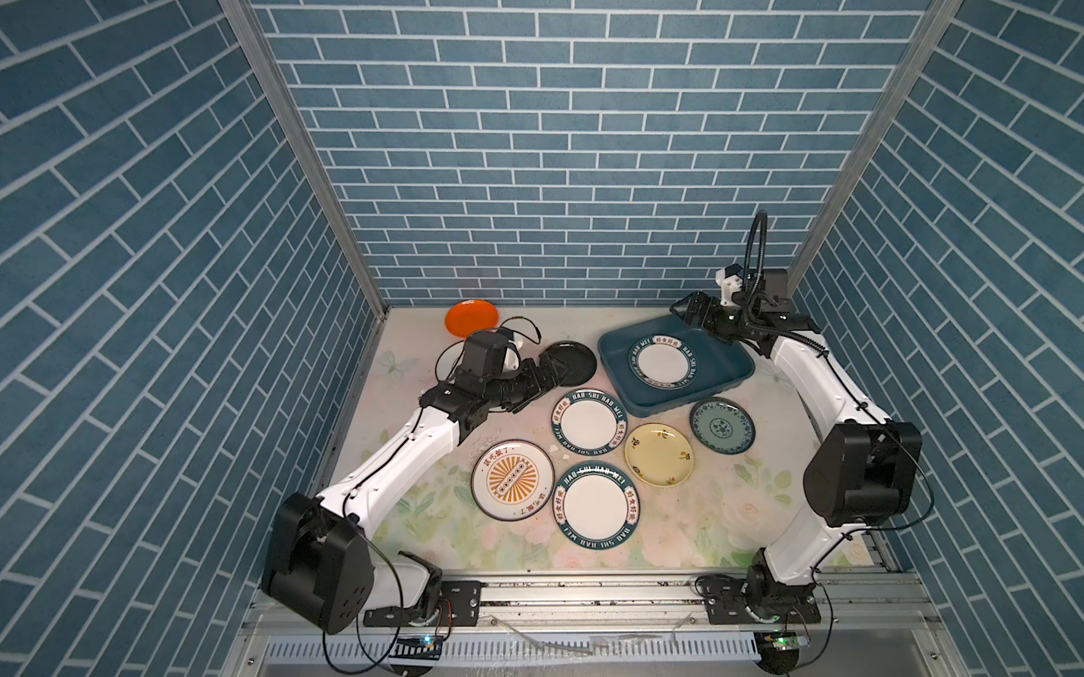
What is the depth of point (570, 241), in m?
1.11
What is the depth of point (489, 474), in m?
0.91
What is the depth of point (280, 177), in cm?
85.3
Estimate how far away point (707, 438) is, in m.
0.97
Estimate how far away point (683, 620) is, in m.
0.74
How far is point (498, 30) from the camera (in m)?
0.76
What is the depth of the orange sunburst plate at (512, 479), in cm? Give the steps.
Endpoints: (482, 509), (541, 449)
Real size ≈ 17.4 cm
Size in the image = √((541 - 482)² + (509 - 449)²) = 84 px
Focal length ≈ 420 px
Depth = focal length · real size / size in the image = 420 · 17.4 / 84 = 87.0 cm
